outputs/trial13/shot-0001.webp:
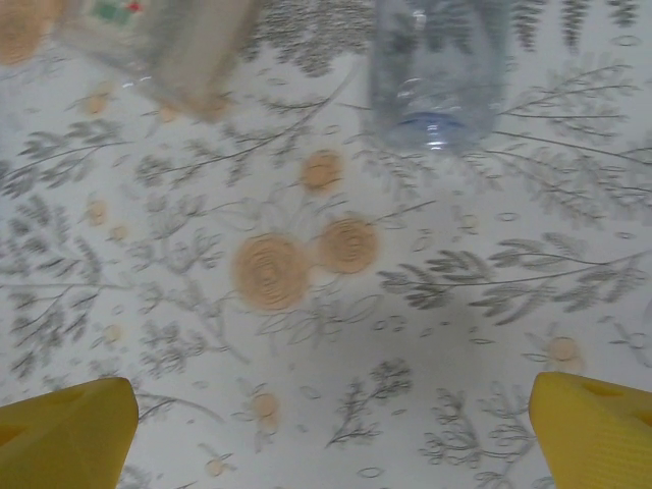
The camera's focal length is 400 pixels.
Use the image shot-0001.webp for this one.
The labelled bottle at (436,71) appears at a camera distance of 19 cm.
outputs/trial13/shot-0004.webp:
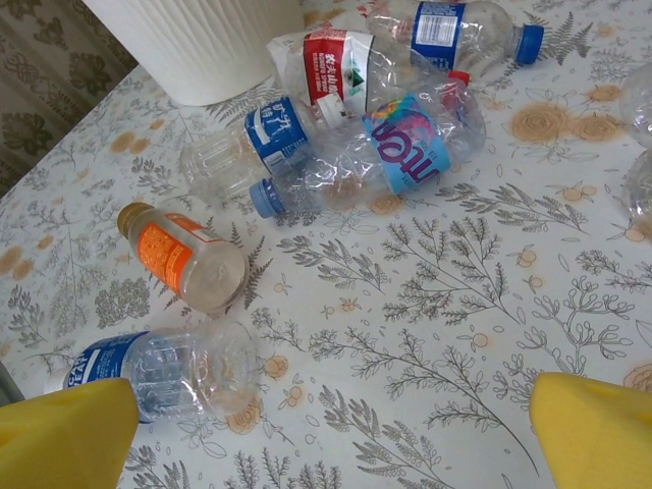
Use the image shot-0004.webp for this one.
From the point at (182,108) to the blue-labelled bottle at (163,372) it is 40 cm.
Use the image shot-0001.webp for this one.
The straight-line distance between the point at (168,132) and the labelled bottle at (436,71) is 14 cm.
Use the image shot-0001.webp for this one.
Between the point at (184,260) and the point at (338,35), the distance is 14 cm.
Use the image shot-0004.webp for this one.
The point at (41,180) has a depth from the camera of 56 cm.
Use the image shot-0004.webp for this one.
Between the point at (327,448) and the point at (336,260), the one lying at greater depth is the point at (336,260).
